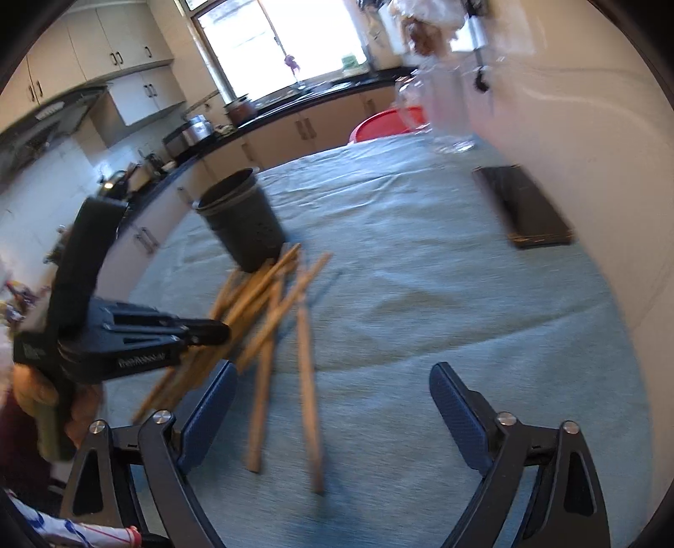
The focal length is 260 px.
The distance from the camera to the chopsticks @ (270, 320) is 22.3 cm.
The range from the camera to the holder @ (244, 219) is 24.9 cm.
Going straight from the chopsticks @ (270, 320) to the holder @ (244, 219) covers 10.9 cm.
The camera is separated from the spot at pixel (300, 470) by 13.8 cm.
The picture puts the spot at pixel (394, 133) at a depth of 80.5 cm.
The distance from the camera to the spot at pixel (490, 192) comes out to 24.6 cm.
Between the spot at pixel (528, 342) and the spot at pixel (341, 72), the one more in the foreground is the spot at pixel (528, 342).
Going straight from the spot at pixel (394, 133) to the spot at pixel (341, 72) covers 116.5 cm.
